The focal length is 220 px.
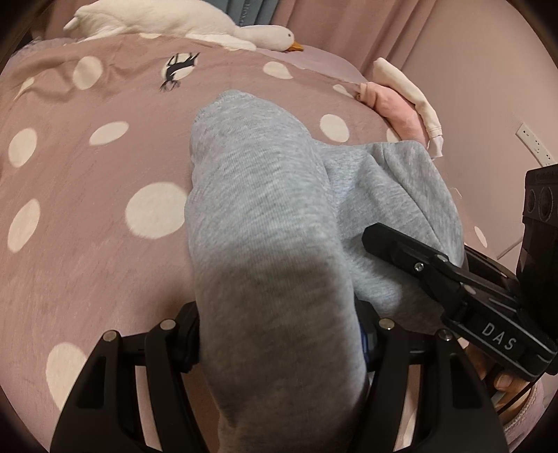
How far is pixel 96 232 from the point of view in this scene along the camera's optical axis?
0.146 m

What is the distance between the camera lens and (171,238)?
172 mm

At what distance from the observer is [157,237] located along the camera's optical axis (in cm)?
16.7

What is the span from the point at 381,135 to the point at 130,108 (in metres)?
0.517

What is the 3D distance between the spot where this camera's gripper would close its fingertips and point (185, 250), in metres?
0.091

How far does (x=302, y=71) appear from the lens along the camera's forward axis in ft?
1.374

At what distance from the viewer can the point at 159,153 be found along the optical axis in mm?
227

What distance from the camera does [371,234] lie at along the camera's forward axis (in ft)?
0.398

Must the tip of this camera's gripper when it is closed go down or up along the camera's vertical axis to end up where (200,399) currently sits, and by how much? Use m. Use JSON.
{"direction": "down", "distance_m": 0.085}

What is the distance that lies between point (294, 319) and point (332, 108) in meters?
0.440

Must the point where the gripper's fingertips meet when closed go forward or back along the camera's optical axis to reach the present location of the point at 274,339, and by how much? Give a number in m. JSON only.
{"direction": "back", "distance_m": 0.065}

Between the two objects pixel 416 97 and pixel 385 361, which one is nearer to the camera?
pixel 385 361

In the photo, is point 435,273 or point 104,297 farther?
point 104,297

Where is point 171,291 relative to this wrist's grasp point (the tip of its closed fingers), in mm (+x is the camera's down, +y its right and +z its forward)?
(15, -83, 15)

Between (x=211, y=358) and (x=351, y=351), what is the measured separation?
54mm

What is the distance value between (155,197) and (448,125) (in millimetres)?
1300

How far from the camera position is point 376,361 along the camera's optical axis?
0.065 metres

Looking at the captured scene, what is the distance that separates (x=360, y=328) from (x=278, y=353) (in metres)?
0.037

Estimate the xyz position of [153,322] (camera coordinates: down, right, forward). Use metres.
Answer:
(0.071, -0.093, 0.127)

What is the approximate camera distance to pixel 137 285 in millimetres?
138

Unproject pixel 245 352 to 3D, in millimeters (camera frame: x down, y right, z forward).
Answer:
(44, -12, 65)

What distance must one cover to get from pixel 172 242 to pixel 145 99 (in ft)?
0.933

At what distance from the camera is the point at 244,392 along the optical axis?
0.061 metres

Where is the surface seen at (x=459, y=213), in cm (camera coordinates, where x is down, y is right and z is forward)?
(-3.5, 46.3, 40.6)

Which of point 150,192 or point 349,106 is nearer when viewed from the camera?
point 150,192

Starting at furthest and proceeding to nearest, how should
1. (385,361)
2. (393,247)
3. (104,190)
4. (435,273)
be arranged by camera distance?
(104,190), (393,247), (435,273), (385,361)

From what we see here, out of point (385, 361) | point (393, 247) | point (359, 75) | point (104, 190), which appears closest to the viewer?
point (385, 361)
